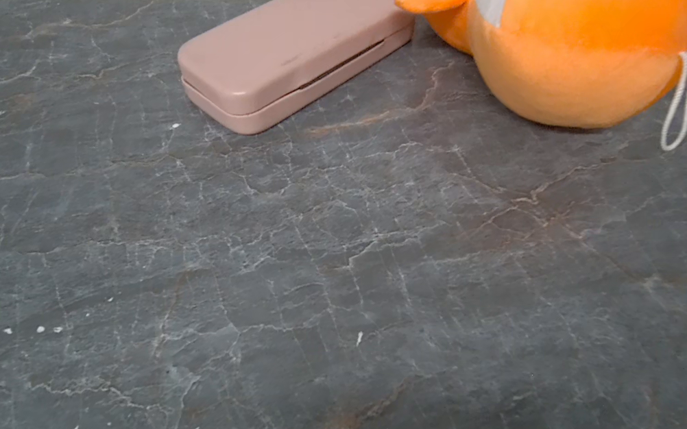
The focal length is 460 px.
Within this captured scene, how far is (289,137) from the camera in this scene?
28.1 cm

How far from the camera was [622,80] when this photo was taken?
0.671ft

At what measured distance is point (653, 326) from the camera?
0.192 meters

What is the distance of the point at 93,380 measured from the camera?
191mm

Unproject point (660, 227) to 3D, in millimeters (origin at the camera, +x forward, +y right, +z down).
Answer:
(227, 166, 6)

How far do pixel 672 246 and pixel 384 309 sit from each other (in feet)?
0.494

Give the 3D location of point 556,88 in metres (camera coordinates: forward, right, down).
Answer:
(0.219, 0.103, -0.056)

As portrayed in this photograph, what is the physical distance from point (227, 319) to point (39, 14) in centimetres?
31.8

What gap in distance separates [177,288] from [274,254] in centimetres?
4.6

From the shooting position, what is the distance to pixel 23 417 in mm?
183

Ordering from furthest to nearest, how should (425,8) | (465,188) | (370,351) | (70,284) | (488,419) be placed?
(425,8) > (465,188) > (70,284) > (370,351) > (488,419)

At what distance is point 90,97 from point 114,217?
10.7 centimetres

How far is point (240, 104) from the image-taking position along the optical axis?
0.268 m

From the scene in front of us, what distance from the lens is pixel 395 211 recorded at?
241 millimetres

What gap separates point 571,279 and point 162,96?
0.265 meters

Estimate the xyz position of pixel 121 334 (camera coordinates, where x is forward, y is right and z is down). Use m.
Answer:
(0.204, -0.094, 0.049)

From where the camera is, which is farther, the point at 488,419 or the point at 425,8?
the point at 425,8

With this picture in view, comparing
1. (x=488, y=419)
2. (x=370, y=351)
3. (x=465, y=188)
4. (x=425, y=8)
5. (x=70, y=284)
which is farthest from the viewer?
(x=425, y=8)

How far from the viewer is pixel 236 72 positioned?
0.276 m

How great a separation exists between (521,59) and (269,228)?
0.482ft

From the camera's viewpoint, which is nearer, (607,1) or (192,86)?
(607,1)

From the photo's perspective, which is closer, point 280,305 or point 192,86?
point 280,305

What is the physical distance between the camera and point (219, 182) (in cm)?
26.0
